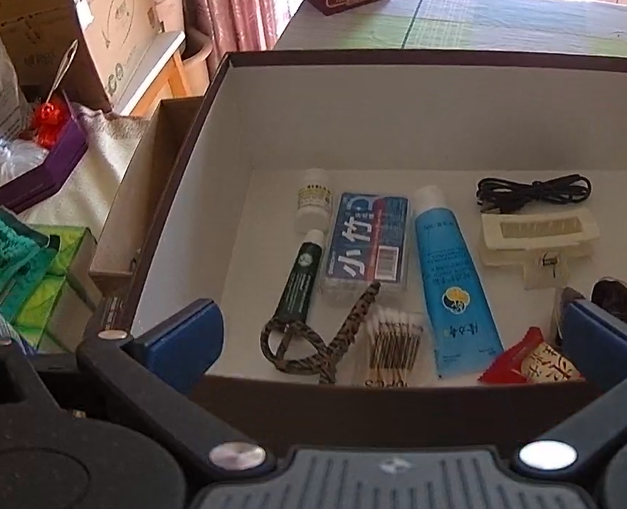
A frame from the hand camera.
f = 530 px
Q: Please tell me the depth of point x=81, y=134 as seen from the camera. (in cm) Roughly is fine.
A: Roughly 91 cm.
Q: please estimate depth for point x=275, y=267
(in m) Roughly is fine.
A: 0.38 m or so.
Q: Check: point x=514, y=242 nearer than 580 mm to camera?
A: yes
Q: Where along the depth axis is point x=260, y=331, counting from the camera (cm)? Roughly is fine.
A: It's roughly 35 cm from the lens.
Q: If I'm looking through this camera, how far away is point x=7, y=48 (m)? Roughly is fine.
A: Looks like 0.92 m.
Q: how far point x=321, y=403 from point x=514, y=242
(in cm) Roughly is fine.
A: Straight line: 20 cm.
